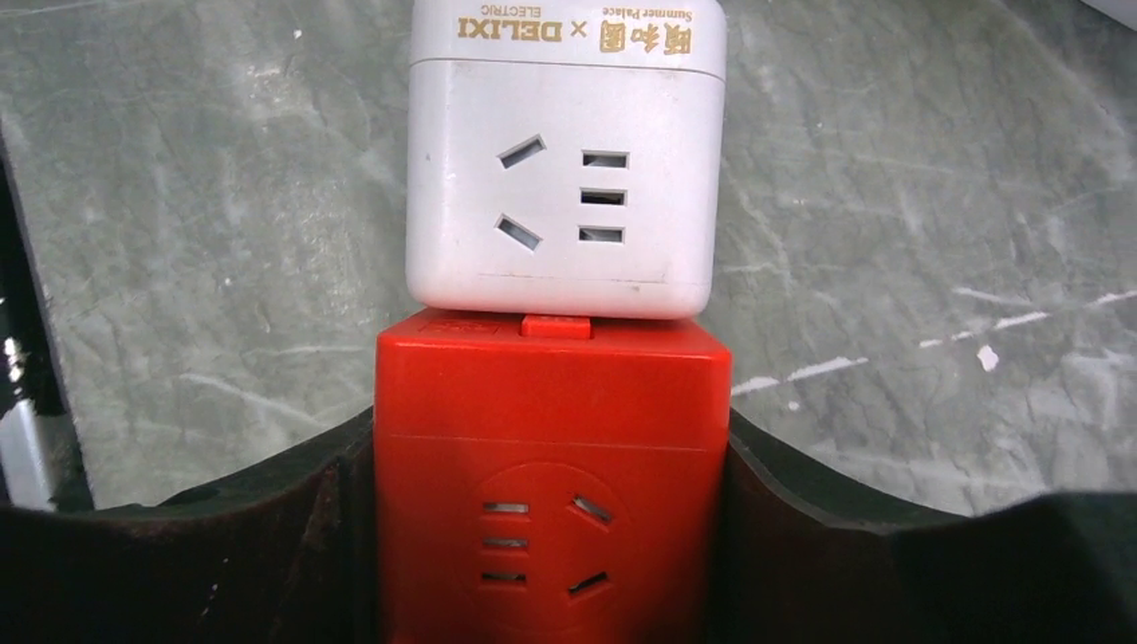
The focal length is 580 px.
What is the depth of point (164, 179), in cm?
15.6
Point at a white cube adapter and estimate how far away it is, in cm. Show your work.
Pixel: (570, 87)
Endpoints: (409, 150), (719, 160)
Size in the image = sqrt((719 - 409)^2 + (160 - 150)^2) = 310 px
Actual size ≈ 5.4 cm
Distance from the camera = focal length * actual size / size in the image = 580 * 5.4 / 310 = 10.1 cm
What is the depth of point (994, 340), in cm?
17.1
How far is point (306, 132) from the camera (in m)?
0.16
